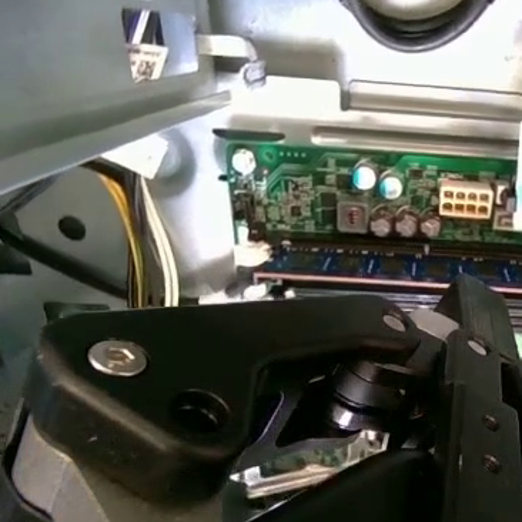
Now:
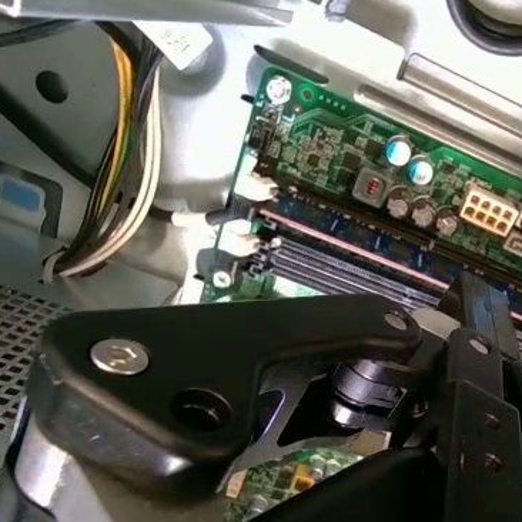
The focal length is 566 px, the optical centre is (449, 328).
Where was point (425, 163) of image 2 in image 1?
[391, 177]
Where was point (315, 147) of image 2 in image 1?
[293, 199]
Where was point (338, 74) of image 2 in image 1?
[292, 127]
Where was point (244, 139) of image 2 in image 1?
[232, 214]
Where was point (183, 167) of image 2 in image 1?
[196, 255]
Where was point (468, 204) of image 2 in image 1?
[443, 201]
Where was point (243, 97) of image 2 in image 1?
[219, 178]
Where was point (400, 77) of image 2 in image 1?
[345, 108]
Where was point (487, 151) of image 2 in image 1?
[450, 144]
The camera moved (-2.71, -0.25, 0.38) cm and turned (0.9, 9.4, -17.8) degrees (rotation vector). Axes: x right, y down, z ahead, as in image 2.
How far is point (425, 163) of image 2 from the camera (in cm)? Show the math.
Match in image 1: (391, 177)
Lens distortion: small
Without the rotation = (391, 177) rotated by (-0.9, -9.4, 17.8) degrees = (346, 158)
Shift in x = 346 − 425 = -79 px
Pixels from centre = 346 − 449 = -103 px
Depth = (focal length × move right − pixels from centre × move ahead) / shift = (566 × (-2.71) − (-103) × 0.38) / (-79) = (-1533.86 − (-39.14)) / (-79) = -1494.72 / (-79) = 18.9 cm
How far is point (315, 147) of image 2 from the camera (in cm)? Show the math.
Match in image 1: (293, 199)
Lens distortion: small
Without the rotation = (293, 199) rotated by (-0.9, -9.4, 17.8) degrees = (239, 143)
Shift in x = 239 − 315 = -76 px
Pixels from centre = 239 − 449 = -210 px
Depth = (focal length × move right − pixels from centre × move ahead) / shift = (566 × (-2.71) − (-210) × 0.38) / (-76) = (-1533.86 − (-79.8)) / (-76) = -1454.06 / (-76) = 19.1 cm
